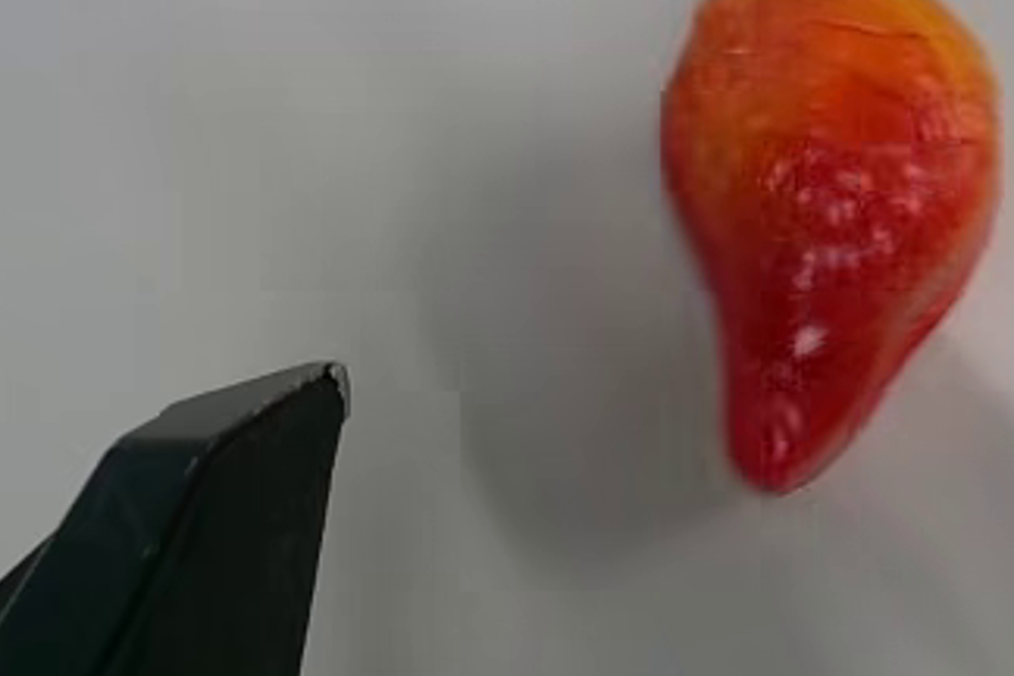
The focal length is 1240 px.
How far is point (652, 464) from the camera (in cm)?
17.2
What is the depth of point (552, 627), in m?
0.162
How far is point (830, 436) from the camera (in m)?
0.148
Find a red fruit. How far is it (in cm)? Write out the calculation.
Pixel: (837, 189)
Edge pixels: (686, 237), (1000, 164)
Size in pixels = sqrt((1000 - 686)^2 + (237 - 164)^2) = 322 px
Physical size ≈ 4.0 cm
Depth = focal length * physical size / size in pixels = 1240 * 4.0 / 322 = 15.4 cm
